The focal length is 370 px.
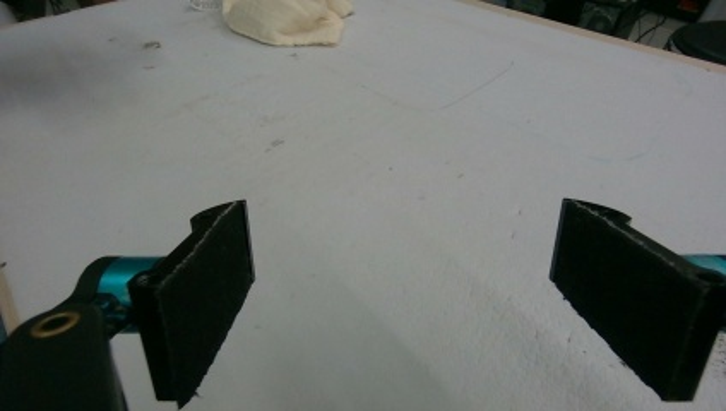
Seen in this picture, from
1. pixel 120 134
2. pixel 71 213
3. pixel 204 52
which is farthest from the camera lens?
pixel 204 52

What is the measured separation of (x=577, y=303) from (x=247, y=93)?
291 mm

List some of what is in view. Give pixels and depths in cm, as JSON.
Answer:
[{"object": "cloth", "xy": [286, 21], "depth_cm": 37.6}]

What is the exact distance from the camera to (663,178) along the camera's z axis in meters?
0.230

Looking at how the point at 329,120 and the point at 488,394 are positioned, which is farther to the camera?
the point at 329,120

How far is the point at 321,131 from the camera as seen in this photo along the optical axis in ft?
0.886

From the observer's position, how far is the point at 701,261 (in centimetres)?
7.0

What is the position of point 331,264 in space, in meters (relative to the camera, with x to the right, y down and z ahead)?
(-0.016, 0.030, 0.187)

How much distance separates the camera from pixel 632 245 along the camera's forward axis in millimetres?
74

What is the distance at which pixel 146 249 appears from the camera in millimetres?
196

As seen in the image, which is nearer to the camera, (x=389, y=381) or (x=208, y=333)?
(x=208, y=333)

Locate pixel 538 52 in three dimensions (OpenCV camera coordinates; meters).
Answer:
(0.172, -0.150, 0.363)

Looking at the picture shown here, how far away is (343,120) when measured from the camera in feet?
0.917

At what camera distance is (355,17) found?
1.435 feet

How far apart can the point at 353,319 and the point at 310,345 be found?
2.1 cm

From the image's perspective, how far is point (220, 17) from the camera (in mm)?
443

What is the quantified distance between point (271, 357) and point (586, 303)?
0.392 ft

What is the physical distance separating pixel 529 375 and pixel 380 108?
0.687ft
